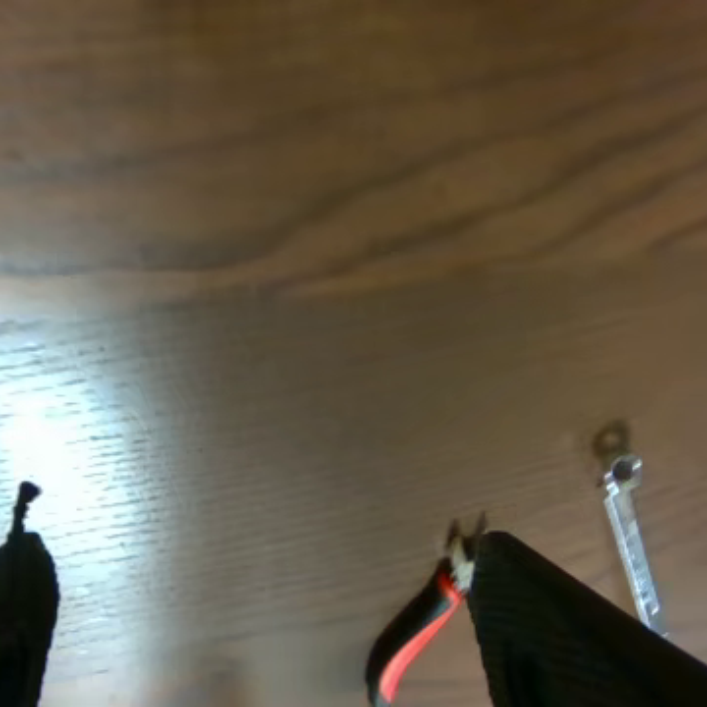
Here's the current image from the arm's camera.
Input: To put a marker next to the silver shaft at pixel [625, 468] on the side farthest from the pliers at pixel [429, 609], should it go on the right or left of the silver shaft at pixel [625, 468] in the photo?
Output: right
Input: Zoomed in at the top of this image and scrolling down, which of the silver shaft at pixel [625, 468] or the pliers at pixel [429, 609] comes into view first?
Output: the silver shaft
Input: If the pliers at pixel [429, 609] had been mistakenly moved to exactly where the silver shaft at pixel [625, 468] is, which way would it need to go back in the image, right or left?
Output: left
